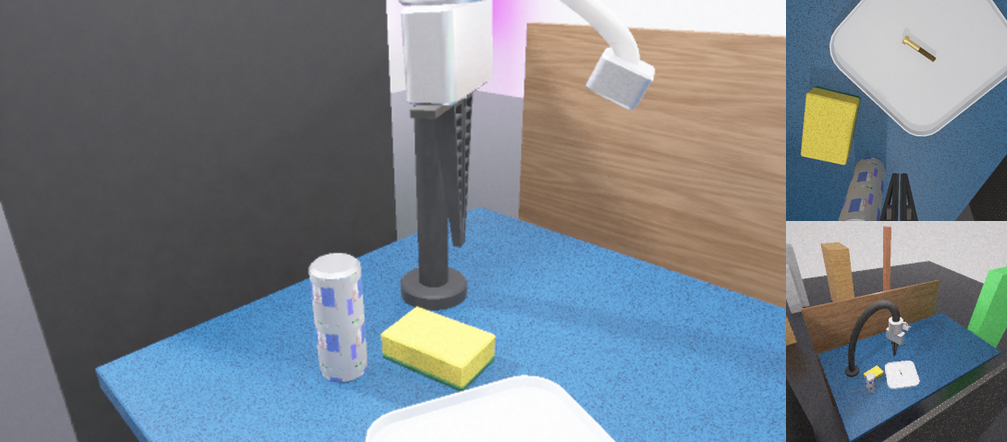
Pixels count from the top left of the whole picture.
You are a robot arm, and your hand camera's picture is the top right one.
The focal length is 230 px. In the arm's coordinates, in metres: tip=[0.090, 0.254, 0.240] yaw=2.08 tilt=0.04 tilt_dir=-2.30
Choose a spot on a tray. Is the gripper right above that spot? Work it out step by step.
Tray: at (912, 77)
Where the gripper would land: (903, 87)
Gap right in the picture ≈ 0.013 m
Gap up in the picture ≈ 0.015 m
Picture right, in the arm's axes = (cos(yaw), sin(yaw)) = (cos(2.08), sin(2.08)) = (-0.487, 0.873)
Picture up, in the arm's axes = (-sin(yaw), cos(yaw)) = (-0.873, -0.487)
Move = gap right × picture right + gap up × picture up = 0.013 × (-0.487, 0.873) + 0.015 × (-0.873, -0.487) = (-0.019, 0.004) m
New position = tip + move = (0.090, 0.254) + (-0.019, 0.004) = (0.071, 0.258) m
Length of the move = √((-0.019)² + 0.004²) = 0.019 m
Lined up (within 0.02 m)? 0.019 < 0.02, so yes
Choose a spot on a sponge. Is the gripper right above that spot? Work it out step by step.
Sponge: at (829, 125)
Where the gripper would land: (903, 87)
Gap right in the picture ≈ -0.106 m
Gap up in the picture ≈ -0.051 m
Picture right, in the arm's axes = (cos(yaw), sin(yaw)) = (cos(2.08), sin(2.08)) = (-0.487, 0.873)
Picture up, in the arm's axes = (-sin(yaw), cos(yaw)) = (-0.873, -0.487)
Move = gap right × picture right + gap up × picture up = -0.106 × (-0.487, 0.873) + (-0.051) × (-0.873, -0.487) = (0.096, -0.068) m
New position = tip + move = (0.090, 0.254) + (0.096, -0.068) = (0.186, 0.186) m
Length of the move = √(0.096² + (-0.068)²) = 0.118 m
Lined up (within 0.02 m)? 0.118 ≥ 0.02, so no
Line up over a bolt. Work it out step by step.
Bolt: at (918, 48)
Where the gripper would land: (903, 87)
Gap right in the picture ≈ 0.020 m
Gap up in the picture ≈ 0.058 m
Picture right, in the arm's axes = (cos(yaw), sin(yaw)) = (cos(2.08), sin(2.08)) = (-0.487, 0.873)
Picture up, in the arm's axes = (-sin(yaw), cos(yaw)) = (-0.873, -0.487)
Move = gap right × picture right + gap up × picture up = 0.020 × (-0.487, 0.873) + 0.058 × (-0.873, -0.487) = (-0.060, -0.011) m
New position = tip + move = (0.090, 0.254) + (-0.060, -0.011) = (0.030, 0.243) m
Length of the move = √((-0.060)² + (-0.011)²) = 0.061 m
Lined up to begin with (within 0.02 m)? 0.061 ≥ 0.02, so no
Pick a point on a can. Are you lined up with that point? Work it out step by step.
Can: at (864, 191)
Where the gripper would land: (903, 87)
Gap right in the picture ≈ -0.049 m
Gap up in the picture ≈ -0.127 m
Picture right, in the arm's axes = (cos(yaw), sin(yaw)) = (cos(2.08), sin(2.08)) = (-0.487, 0.873)
Picture up, in the arm's axes = (-sin(yaw), cos(yaw)) = (-0.873, -0.487)
Move = gap right × picture right + gap up × picture up = -0.049 × (-0.487, 0.873) + (-0.127) × (-0.873, -0.487) = (0.135, 0.019) m
New position = tip + move = (0.090, 0.254) + (0.135, 0.019) = (0.225, 0.273) m
Length of the move = √(0.135² + 0.019²) = 0.136 m
Lined up (within 0.02 m)? 0.136 ≥ 0.02, so no
